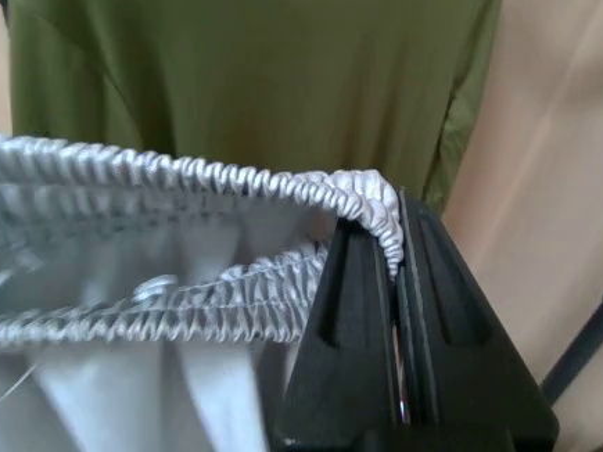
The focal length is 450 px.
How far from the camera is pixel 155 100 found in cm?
39.8

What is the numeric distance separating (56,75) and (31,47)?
22mm

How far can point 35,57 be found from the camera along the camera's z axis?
13.13 inches

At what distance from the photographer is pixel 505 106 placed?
539 millimetres

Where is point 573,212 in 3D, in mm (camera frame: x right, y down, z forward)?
(380, -18, 592)

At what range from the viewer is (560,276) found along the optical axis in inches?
26.27

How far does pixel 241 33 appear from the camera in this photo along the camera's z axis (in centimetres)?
37.8

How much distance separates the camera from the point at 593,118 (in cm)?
50.8

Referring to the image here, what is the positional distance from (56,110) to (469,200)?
51.3 centimetres

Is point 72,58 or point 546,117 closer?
point 72,58

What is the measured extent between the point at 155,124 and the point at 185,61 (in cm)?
6.3

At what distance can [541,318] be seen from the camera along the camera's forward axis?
0.73 m

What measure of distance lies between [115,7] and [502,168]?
485 mm

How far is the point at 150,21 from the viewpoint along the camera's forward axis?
35.1cm

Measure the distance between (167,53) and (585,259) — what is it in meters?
0.62

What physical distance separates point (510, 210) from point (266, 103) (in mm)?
398

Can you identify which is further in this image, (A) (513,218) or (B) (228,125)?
(A) (513,218)

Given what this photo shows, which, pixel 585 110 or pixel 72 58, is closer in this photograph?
pixel 72 58

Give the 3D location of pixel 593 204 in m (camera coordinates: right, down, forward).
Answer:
(0.400, -0.029, 0.575)

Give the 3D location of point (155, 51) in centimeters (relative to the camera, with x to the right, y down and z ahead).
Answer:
(-11.4, -13.7, 36.9)

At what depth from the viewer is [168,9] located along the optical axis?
1.142 ft
